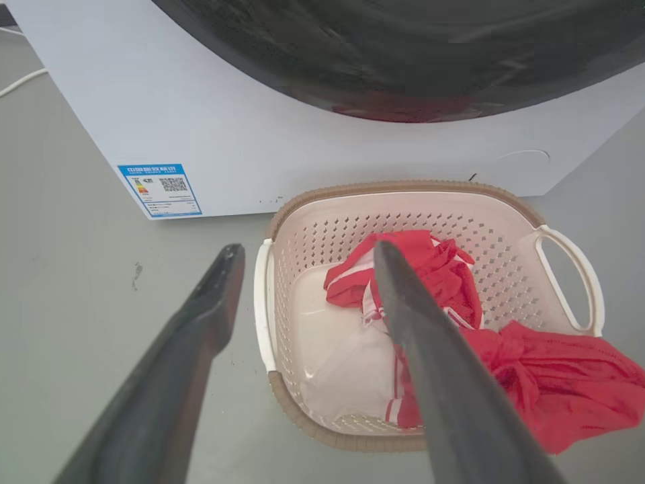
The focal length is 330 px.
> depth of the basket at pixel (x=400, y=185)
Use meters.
I'd estimate 0.382 meters.
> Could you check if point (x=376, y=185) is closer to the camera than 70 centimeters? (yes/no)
yes
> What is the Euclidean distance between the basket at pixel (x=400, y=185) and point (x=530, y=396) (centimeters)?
Around 23.6 centimeters, point to point.
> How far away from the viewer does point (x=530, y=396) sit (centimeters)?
26.8 centimeters, roughly.
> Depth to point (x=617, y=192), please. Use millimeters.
That's 602 millimeters.
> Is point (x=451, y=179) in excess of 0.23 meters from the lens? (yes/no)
yes
